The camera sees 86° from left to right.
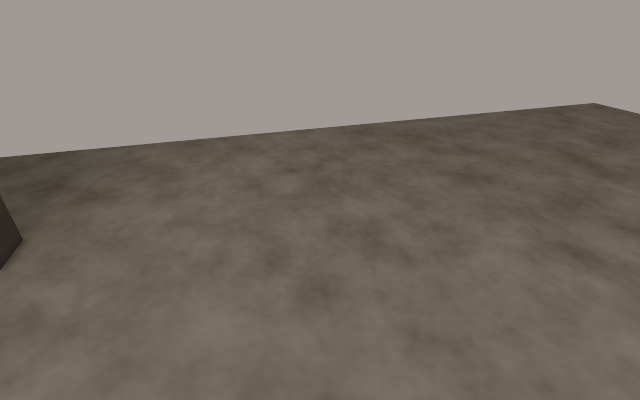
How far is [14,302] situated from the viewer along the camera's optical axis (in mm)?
1320

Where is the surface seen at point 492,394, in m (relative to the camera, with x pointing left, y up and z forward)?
(-0.508, -0.573, 1.010)

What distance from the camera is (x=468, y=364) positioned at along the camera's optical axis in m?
1.09

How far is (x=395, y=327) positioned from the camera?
122.1 centimetres

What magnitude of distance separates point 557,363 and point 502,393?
0.24 metres

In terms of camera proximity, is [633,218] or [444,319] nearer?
[444,319]

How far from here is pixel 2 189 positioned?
2.14m

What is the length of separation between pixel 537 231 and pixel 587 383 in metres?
0.87

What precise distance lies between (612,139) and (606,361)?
8.866 feet

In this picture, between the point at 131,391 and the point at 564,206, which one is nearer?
the point at 131,391

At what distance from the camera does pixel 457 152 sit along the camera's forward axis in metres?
2.71

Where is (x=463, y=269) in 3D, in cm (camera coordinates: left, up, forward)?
(-62.5, -30.3, 149.4)

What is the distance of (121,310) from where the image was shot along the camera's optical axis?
128.6cm

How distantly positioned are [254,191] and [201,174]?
0.47m

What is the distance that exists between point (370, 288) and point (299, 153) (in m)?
1.52

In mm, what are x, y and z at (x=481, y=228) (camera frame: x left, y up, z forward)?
(-835, -147, 1773)

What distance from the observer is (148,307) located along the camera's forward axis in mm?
1300

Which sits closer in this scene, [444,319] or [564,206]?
[444,319]

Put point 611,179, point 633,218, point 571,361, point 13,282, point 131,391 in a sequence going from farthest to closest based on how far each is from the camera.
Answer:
point 611,179
point 633,218
point 13,282
point 571,361
point 131,391

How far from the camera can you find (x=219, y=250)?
1606 mm

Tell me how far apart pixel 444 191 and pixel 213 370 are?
163.9 cm

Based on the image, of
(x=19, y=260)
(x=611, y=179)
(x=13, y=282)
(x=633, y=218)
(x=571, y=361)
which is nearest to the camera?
(x=571, y=361)

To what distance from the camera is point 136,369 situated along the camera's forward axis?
3.532ft
